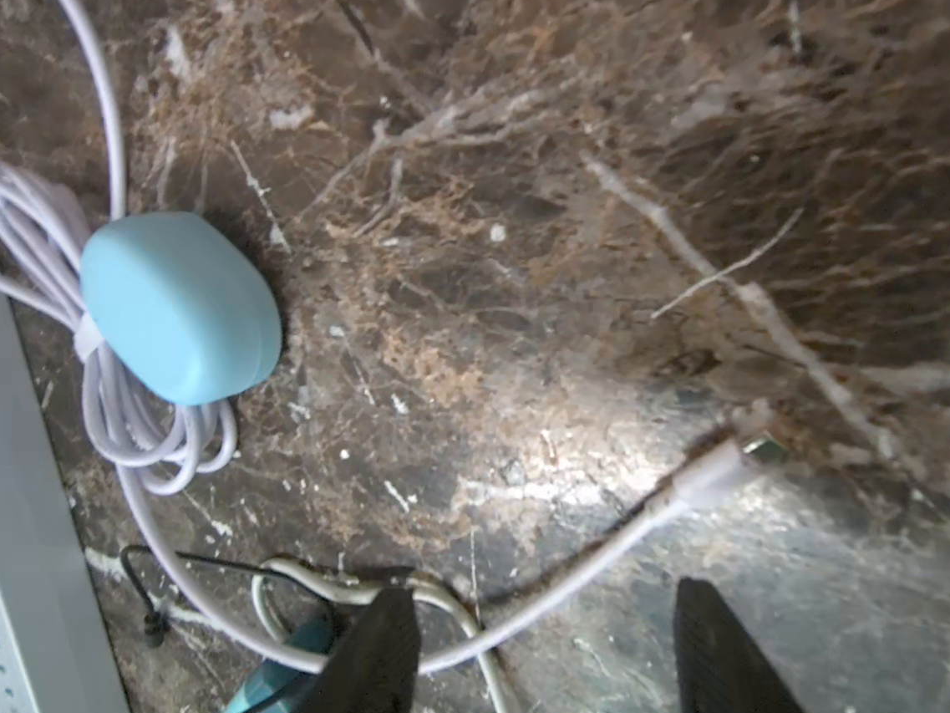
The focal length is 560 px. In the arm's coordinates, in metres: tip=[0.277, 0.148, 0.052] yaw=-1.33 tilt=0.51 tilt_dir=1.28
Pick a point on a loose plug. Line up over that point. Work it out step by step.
Loose plug: at (727, 470)
Going straight down, the gripper lands at: (625, 488)
Offset right in the picture ≈ 0.024 m
Offset up in the picture ≈ 0.015 m
Picture right, in the arm's axes = (cos(yaw), sin(yaw)) = (cos(-1.33), sin(-1.33)) = (0.238, -0.971)
Picture up, in the arm's axes = (-sin(yaw), cos(yaw)) = (0.971, 0.238)
Move = offset right × picture right + offset up × picture up = 0.024 × (0.238, -0.971) + 0.015 × (0.971, 0.238) = (0.020, -0.020) m
New position = tip + move = (0.277, 0.148) + (0.020, -0.020) = (0.297, 0.128) m
Distance to move = √(0.020² + (-0.020)²) = 0.028 m
Lined up already (within 0.02 m)? 0.028 ≥ 0.02, so no
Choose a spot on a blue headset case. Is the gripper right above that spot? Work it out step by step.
Blue headset case: at (177, 309)
Going straight down, the gripper lands at: (625, 488)
Offset right in the picture ≈ -0.113 m
Offset up in the picture ≈ 0.035 m
Picture right, in the arm's axes = (cos(yaw), sin(yaw)) = (cos(-1.33), sin(-1.33)) = (0.238, -0.971)
Picture up, in the arm's axes = (-sin(yaw), cos(yaw)) = (0.971, 0.238)
Move = offset right × picture right + offset up × picture up = -0.113 × (0.238, -0.971) + 0.035 × (0.971, 0.238) = (0.007, 0.118) m
New position = tip + move = (0.277, 0.148) + (0.007, 0.118) = (0.284, 0.266) m
Distance to move = √(0.007² + 0.118²) = 0.118 m
Lined up (within 0.02 m)? 0.118 ≥ 0.02, so no
